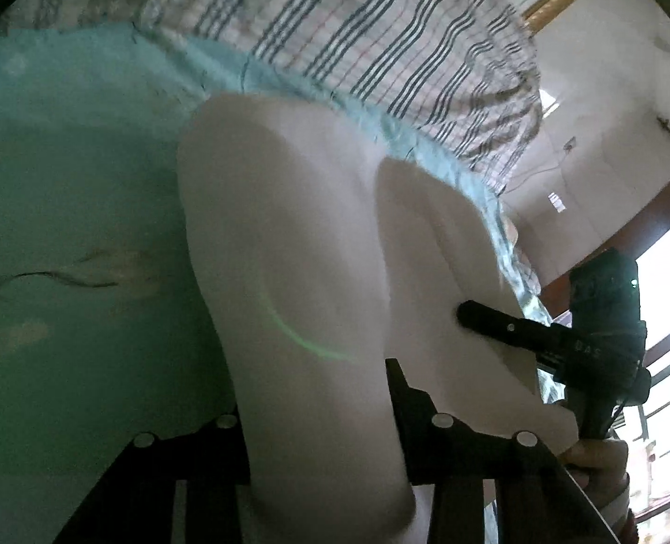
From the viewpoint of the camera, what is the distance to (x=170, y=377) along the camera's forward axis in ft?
0.432

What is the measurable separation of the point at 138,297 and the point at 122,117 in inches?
6.00

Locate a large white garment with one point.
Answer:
[293, 239]

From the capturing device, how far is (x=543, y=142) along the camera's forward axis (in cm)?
101.3

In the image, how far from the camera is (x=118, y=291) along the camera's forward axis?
130mm

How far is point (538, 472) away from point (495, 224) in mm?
652

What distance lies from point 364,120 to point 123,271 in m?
0.343

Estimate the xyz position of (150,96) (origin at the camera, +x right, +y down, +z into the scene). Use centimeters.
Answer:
(-16.0, -15.7, 18.1)

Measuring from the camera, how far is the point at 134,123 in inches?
6.58

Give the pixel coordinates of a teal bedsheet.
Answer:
[68,202]

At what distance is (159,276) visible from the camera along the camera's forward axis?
0.151 meters

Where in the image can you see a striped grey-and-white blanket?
(387, 38)

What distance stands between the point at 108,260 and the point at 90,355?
0.184 feet

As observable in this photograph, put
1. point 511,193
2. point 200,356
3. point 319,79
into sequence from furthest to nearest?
point 511,193
point 319,79
point 200,356

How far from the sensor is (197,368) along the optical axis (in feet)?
0.471

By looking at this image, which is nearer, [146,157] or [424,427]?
[424,427]

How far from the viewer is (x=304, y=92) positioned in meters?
0.300

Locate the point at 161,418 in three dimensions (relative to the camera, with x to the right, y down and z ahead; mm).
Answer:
(-91, 75, 117)

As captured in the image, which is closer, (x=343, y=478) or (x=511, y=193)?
(x=343, y=478)

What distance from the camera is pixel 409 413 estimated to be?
0.256 feet
